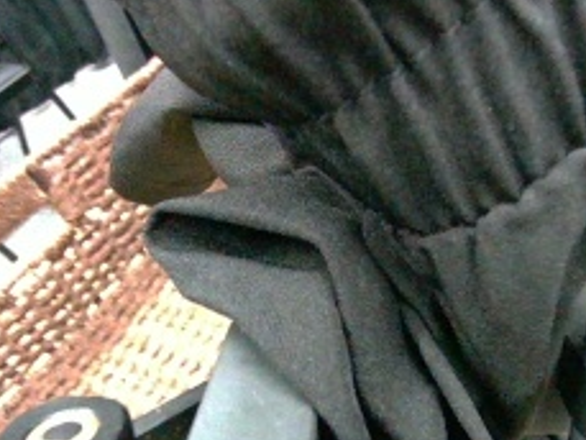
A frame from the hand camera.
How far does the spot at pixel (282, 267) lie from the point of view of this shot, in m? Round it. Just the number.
0.08
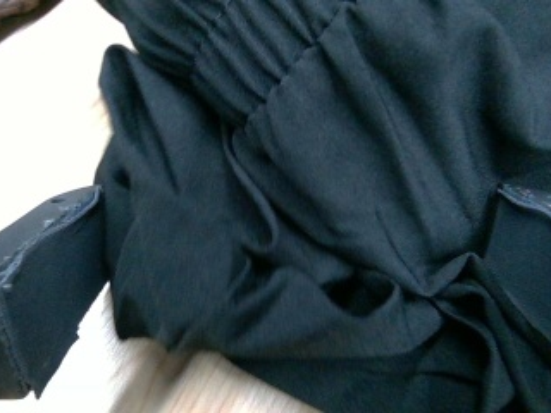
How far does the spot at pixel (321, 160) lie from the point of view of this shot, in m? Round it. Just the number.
0.08
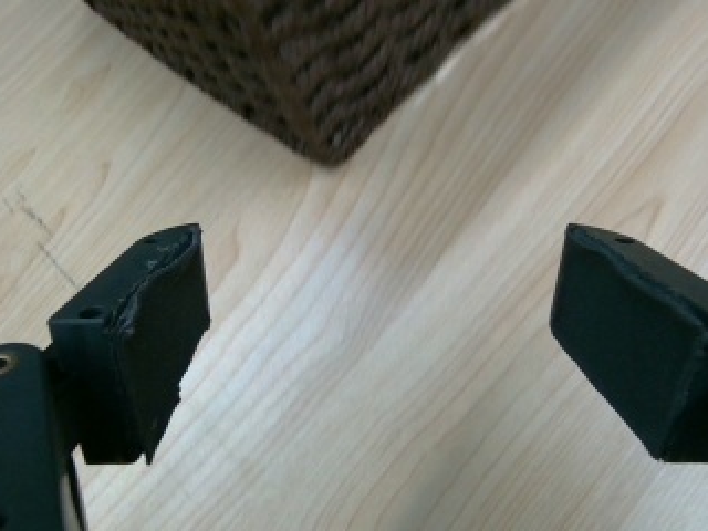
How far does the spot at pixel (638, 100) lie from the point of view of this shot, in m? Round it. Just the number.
0.19
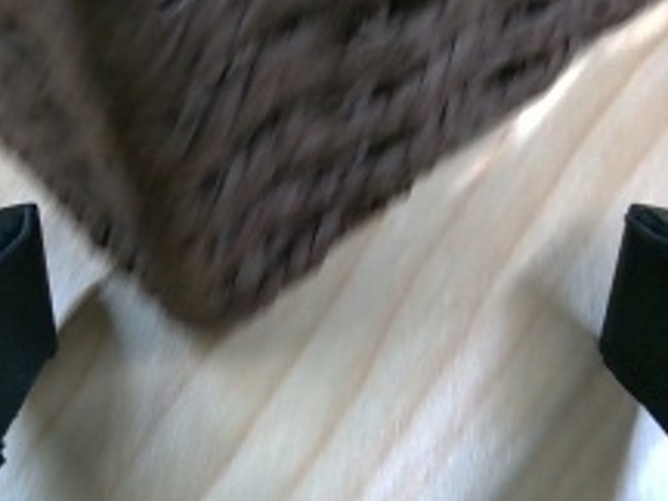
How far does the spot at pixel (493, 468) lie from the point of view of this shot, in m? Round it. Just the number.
0.09
